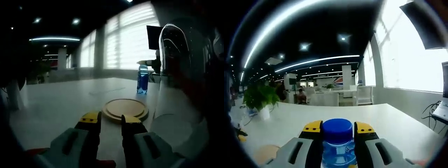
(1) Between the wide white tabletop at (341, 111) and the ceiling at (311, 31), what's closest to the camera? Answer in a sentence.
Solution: It looks like the wide white tabletop is nearer.
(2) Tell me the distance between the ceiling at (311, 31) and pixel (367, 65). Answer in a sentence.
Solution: They're about 2.94 m apart.
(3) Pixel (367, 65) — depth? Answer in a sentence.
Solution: It's 3.43 m away.
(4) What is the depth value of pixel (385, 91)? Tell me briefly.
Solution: 1.71 m from the camera.
